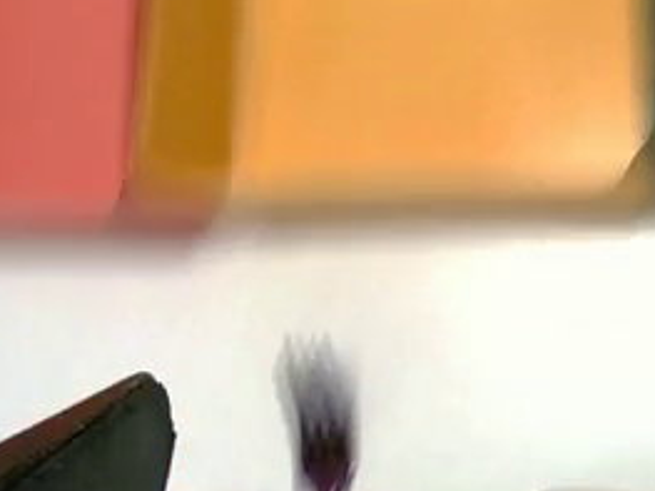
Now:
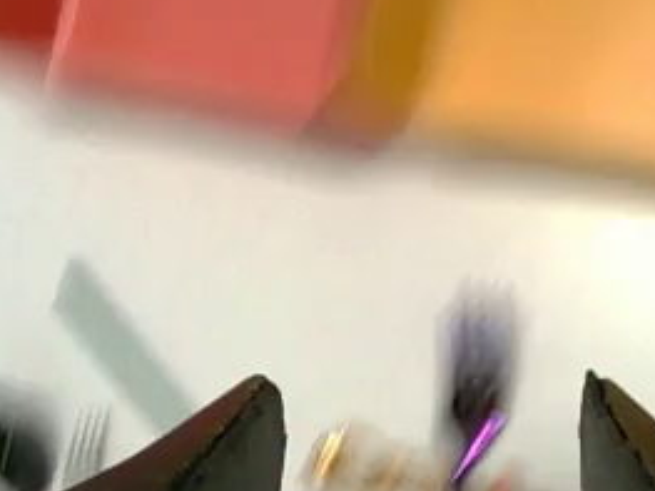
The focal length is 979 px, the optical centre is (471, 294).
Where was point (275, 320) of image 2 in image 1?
hidden
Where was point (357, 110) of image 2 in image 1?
[155, 195]
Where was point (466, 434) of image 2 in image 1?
[319, 486]
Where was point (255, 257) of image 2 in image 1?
[106, 357]
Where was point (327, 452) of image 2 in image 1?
out of view
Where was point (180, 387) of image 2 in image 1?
out of view
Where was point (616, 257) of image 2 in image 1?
[428, 288]
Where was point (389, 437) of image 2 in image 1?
out of view
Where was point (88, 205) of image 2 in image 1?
out of view
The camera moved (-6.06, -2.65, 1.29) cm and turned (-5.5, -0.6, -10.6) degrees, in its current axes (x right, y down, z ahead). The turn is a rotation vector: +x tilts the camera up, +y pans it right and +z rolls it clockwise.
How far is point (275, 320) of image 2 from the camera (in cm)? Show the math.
Same point in image 1: hidden, so can't triangulate
Depth by eye ≈ 39.8 cm
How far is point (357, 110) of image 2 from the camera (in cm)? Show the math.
Same point in image 1: (155, 195)
Lens distortion: small
Corrected for the turn = (155, 195) rotated by (5.5, 0.6, 10.6) degrees = (194, 43)
Parallax in x = 194 − 357 = -163 px
Pixels from centre = 194 − 471 = -277 px
Depth = (focal length × move right − pixels from centre × move ahead) ÷ parallax = (979 × (-6.06) − (-277) × 1.29) ÷ (-163) = (-5932.74 − (-357.33)) ÷ (-163) = -5575.41 ÷ (-163) = 34.2 cm
